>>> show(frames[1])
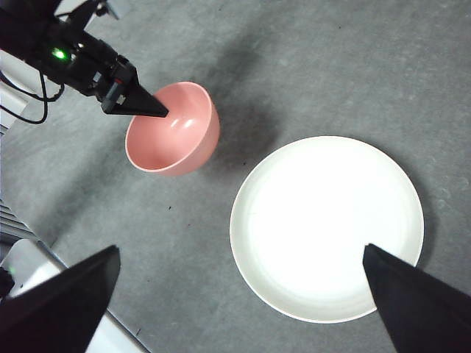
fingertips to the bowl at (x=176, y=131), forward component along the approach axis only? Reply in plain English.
Measured along the approach axis, the fingertips are short of the bowl at (x=176, y=131) by 34.9 centimeters.
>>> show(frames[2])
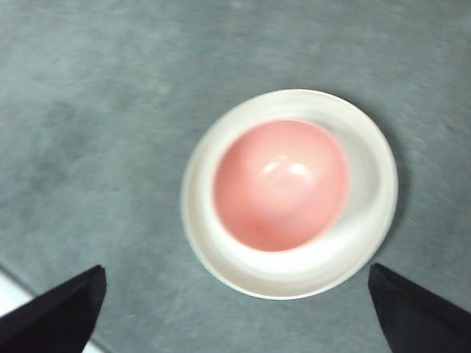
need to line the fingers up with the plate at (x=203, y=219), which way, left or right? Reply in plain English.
The plate at (x=203, y=219) lies to the gripper's left.
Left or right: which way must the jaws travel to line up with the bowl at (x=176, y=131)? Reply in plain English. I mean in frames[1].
Relative to the end effector, the bowl at (x=176, y=131) falls on the left.
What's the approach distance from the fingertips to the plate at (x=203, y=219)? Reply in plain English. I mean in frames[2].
Ignoring sideways offset, the plate at (x=203, y=219) is ahead of the fingertips along the approach axis by 22.9 centimeters.
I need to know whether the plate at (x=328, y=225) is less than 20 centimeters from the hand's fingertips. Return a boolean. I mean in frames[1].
false
